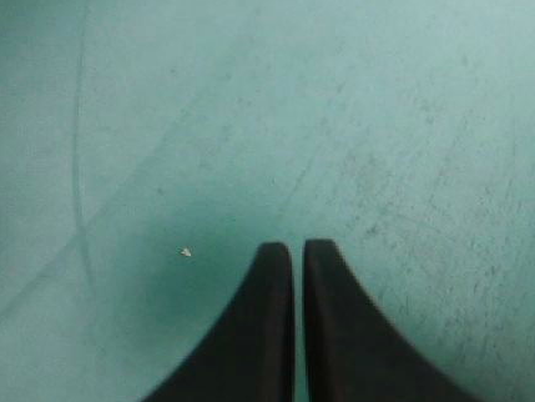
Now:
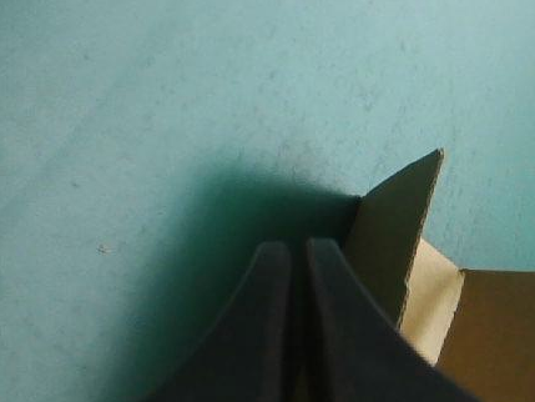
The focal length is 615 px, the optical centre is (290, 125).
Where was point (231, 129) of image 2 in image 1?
[301, 140]
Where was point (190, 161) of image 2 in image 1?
[263, 170]
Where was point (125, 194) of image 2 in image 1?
[204, 200]
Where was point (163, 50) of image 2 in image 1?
[241, 64]
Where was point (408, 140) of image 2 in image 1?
[468, 153]
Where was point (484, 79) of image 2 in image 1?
out of view
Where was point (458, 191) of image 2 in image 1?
[517, 205]
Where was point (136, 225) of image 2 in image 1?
[214, 230]
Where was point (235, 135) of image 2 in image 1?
[304, 146]
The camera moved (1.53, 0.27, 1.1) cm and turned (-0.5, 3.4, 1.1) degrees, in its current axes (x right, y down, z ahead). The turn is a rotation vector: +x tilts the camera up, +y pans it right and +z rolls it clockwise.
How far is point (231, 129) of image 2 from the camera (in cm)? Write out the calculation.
Match in image 1: (301, 140)
Lens distortion: small
Without the rotation = (301, 140) rotated by (0.5, -3.4, -1.1) degrees = (265, 135)
Disparity in x = 265 - 231 = 34 px
Pixels from centre = 265 - 290 = -25 px
Depth = (focal length · move right - pixels from centre · move ahead) / disparity = (615 · 1.53 - (-25) · 1.1) / 34 = (940.95 - (-27.5)) / 34 = 968.45 / 34 = 28.5 cm
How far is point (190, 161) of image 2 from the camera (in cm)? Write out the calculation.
Match in image 1: (263, 170)
Lens distortion: small
Without the rotation = (263, 170) rotated by (0.5, -3.4, -1.1) degrees = (227, 166)
Disparity in x = 227 - 190 = 37 px
Pixels from centre = 227 - 290 = -63 px
Depth = (focal length · move right - pixels from centre · move ahead) / disparity = (615 · 1.53 - (-63) · 1.1) / 37 = (940.95 - (-69.3)) / 37 = 1010.25 / 37 = 27.3 cm
